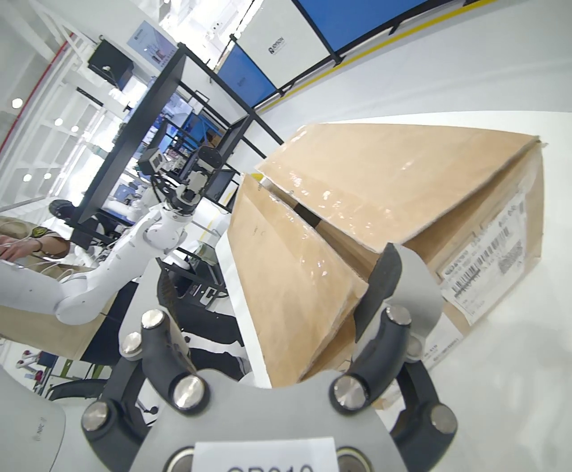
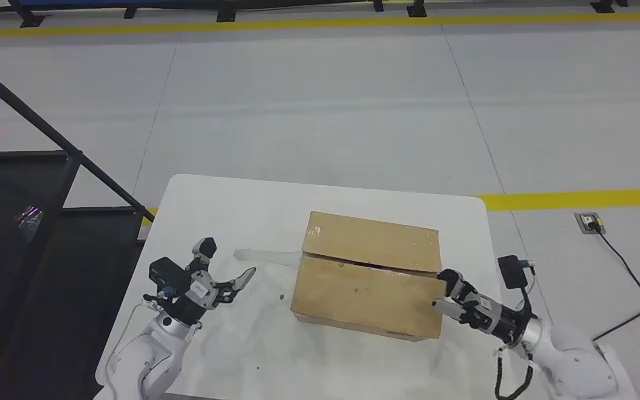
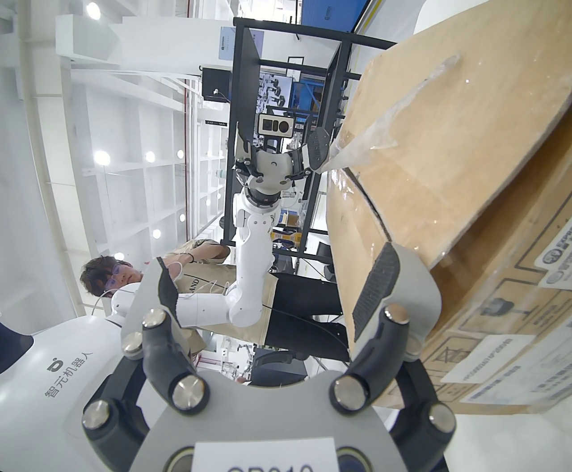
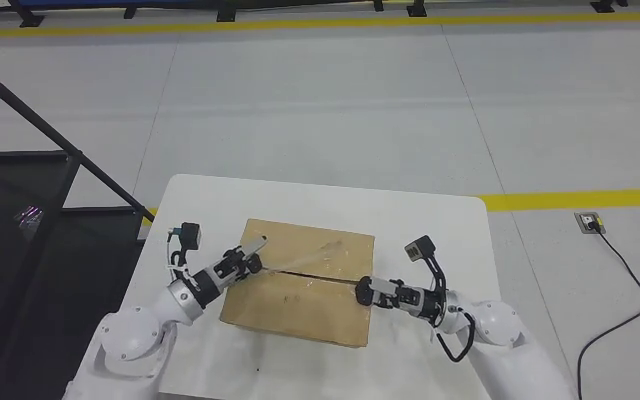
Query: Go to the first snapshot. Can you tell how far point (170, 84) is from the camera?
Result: roughly 86.9 cm
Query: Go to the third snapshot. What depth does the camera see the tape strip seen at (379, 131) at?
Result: roughly 16.4 cm
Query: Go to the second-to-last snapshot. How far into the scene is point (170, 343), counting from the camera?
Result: roughly 7.1 cm
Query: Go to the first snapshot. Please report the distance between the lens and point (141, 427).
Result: roughly 7.1 cm
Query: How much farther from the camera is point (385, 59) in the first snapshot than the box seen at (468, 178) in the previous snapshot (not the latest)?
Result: 166.8 cm
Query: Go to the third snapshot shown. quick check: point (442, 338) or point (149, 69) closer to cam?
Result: point (442, 338)
